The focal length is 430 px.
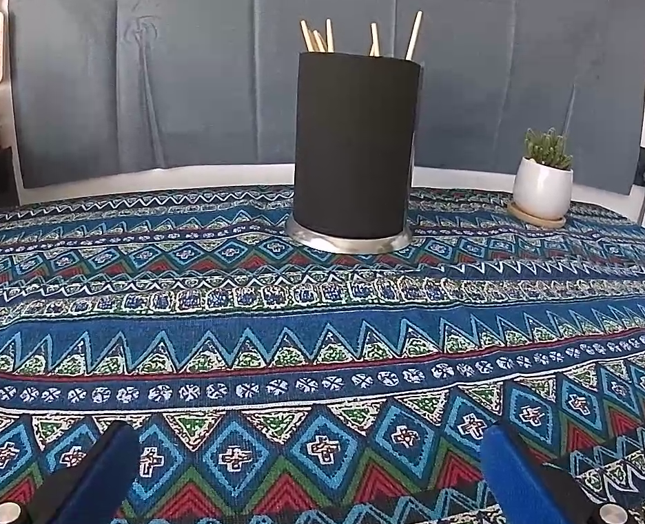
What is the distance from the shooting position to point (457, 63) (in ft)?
1.95

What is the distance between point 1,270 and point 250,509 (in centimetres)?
31.2

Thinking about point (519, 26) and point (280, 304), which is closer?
point (280, 304)

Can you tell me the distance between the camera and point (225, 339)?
0.23m

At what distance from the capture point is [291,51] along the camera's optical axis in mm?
552

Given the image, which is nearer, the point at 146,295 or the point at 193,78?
the point at 146,295

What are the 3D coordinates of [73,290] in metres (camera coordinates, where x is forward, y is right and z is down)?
(0.271, -0.180, 0.017)

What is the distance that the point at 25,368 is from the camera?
0.19 metres

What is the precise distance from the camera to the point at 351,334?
246 mm

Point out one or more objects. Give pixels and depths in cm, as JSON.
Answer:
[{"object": "small potted plant", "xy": [543, 181], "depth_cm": 46.3}, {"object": "patterned tablecloth", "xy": [282, 339], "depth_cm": 23.7}, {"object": "black utensil holder", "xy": [357, 160], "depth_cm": 32.9}]

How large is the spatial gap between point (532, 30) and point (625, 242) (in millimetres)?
383

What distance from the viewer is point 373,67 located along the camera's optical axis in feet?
0.97

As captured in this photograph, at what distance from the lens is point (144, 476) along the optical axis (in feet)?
0.47

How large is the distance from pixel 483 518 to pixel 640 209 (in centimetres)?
95.9

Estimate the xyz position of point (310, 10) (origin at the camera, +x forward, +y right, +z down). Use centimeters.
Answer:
(52.9, -1.4, -35.8)

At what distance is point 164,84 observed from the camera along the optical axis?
54.0cm

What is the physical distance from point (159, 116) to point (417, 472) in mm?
571

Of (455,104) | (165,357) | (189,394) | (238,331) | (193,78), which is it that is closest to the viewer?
(189,394)
